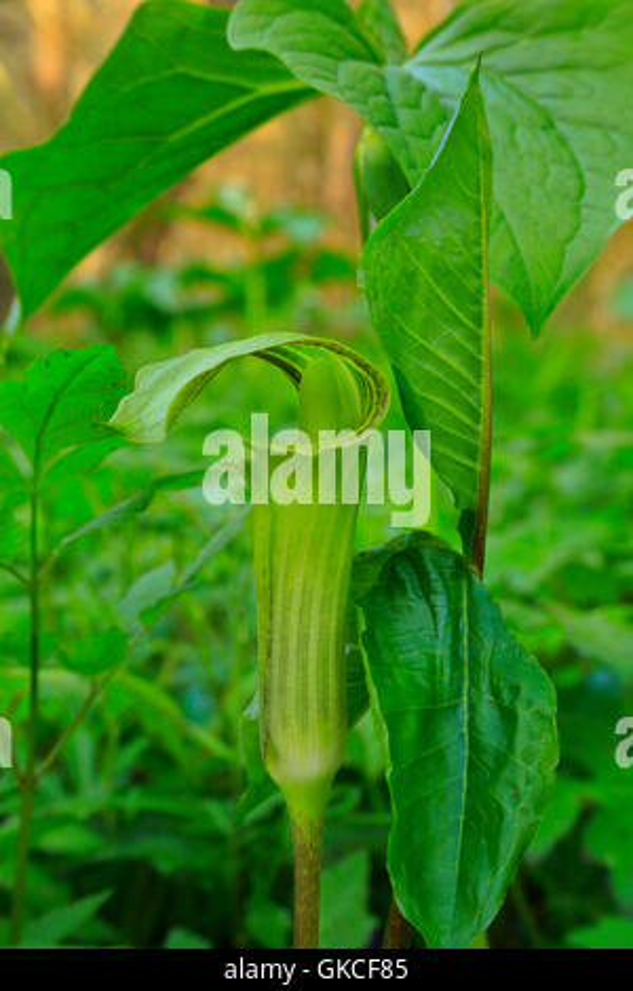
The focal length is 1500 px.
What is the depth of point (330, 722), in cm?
27.4
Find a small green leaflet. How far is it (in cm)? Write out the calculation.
Pixel: (444, 304)
Opposite edges: (469, 545), (473, 76)
Size in pixels = √((473 − 469)² + (545 − 76)²) = 469 px
True size ≈ 8.5 cm
Depth = focal length × true size ÷ size in pixels = 1500 × 8.5 ÷ 469 = 27.2 cm
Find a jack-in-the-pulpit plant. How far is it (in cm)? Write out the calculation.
Pixel: (292, 572)
Opposite edges: (271, 336), (317, 943)
Size in pixels = √((317 − 271)² + (943 − 336)²) = 609 px
True size ≈ 11.0 cm
Depth = focal length × true size ÷ size in pixels = 1500 × 11.0 ÷ 609 = 27.1 cm
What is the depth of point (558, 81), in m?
0.29
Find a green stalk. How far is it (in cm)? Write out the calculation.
Pixel: (30, 732)
Opposite edges: (17, 943), (34, 475)
Size in pixels = √((34 − 17)² + (943 − 475)²) = 468 px
True size ≈ 10.4 cm
Depth = focal length × true size ÷ size in pixels = 1500 × 10.4 ÷ 468 = 33.3 cm
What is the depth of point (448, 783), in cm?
26.6
